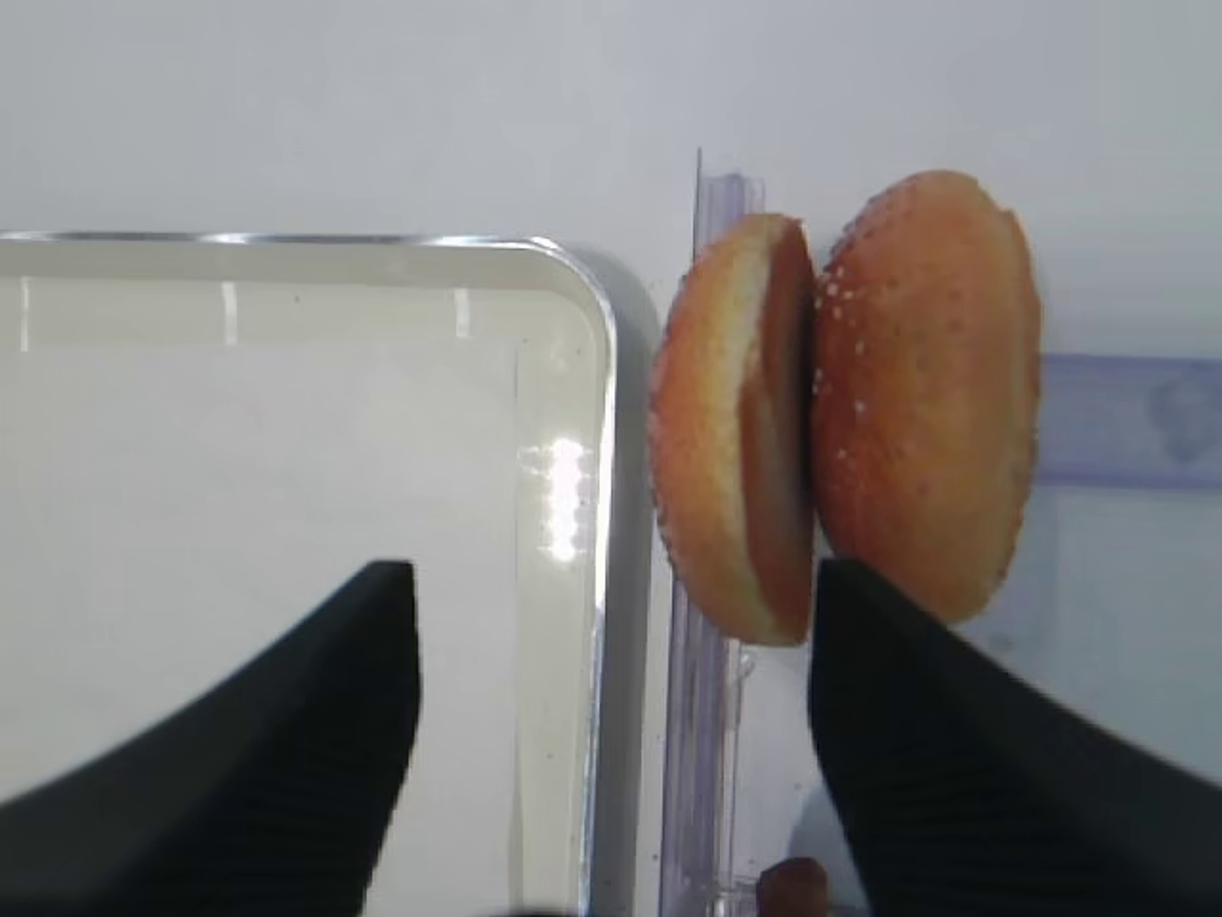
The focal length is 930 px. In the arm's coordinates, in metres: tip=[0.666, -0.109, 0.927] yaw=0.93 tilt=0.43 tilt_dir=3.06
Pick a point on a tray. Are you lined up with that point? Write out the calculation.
Tray: at (573, 572)
Where the gripper would land: (679, 560)
Gap right in the image: about -0.045 m
Gap up in the image: about -0.018 m
Image right, in the arm's axes = (cos(yaw), sin(yaw)) = (cos(0.93), sin(0.93)) = (0.598, 0.802)
Image up, in the arm's axes = (-sin(yaw), cos(yaw)) = (-0.802, 0.598)
Move = gap right * image right + gap up * image up = -0.045 * (0.598, 0.802) + (-0.018) * (-0.802, 0.598) = (-0.012, -0.047) m
New position = tip + move = (0.666, -0.109) + (-0.012, -0.047) = (0.654, -0.156) m
Length of the move = sqrt((-0.012)^2 + (-0.047)^2) = 0.049 m
Lined up (within 0.02 m)? 0.049 >= 0.02, so no
